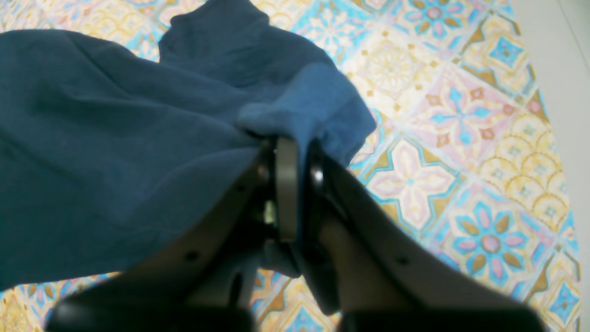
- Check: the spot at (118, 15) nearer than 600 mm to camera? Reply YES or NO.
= YES.
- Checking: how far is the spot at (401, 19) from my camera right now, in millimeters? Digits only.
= 298
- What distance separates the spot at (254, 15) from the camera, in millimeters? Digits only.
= 282
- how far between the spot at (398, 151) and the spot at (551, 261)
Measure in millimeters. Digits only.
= 170
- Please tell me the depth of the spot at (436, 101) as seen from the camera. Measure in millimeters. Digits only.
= 273
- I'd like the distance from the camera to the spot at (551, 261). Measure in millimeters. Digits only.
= 231
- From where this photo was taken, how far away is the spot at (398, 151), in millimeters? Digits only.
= 268
